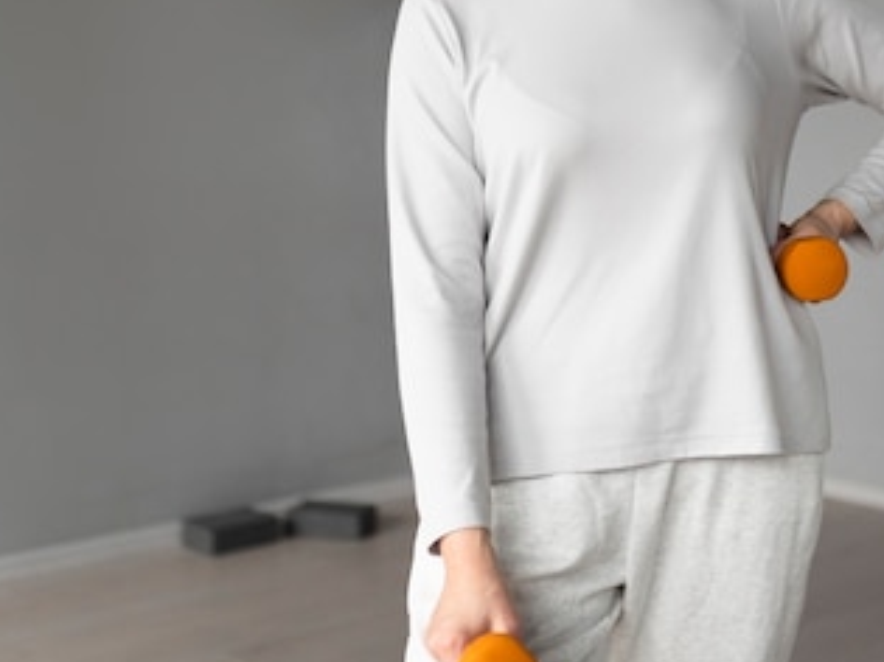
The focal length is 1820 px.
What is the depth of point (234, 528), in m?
4.156
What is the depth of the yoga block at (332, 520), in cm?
424.2
